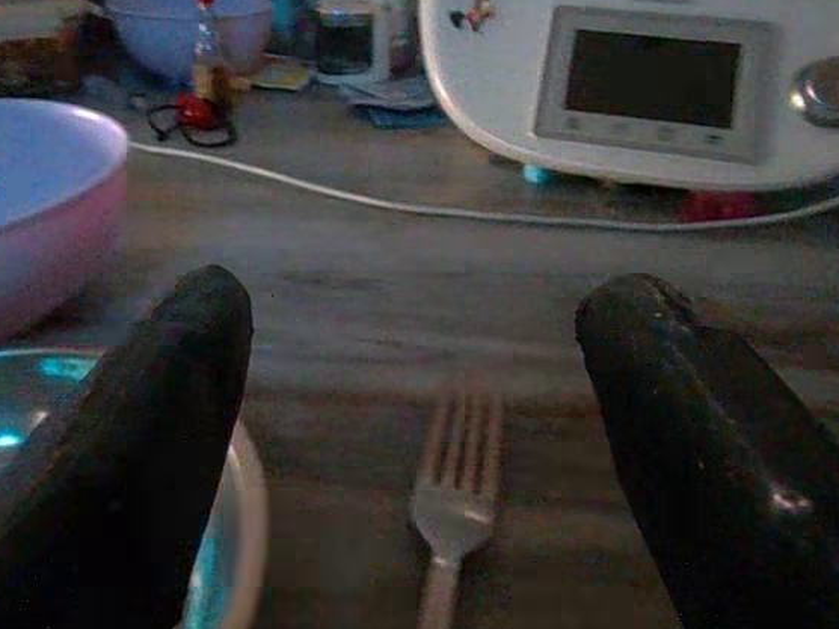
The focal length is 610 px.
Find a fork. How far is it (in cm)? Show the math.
Position in the image: (454, 507)
Endpoints: (409, 510), (498, 515)
Apparent span = √((498 − 409)² + (515 − 510)²) = 89 px
Physical span ≈ 2.4 cm
Distance = focal length × physical span ÷ apparent span = 610 × 2.4 ÷ 89 = 16.4 cm
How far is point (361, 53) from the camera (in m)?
0.517
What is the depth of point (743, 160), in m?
0.319
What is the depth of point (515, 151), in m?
0.345
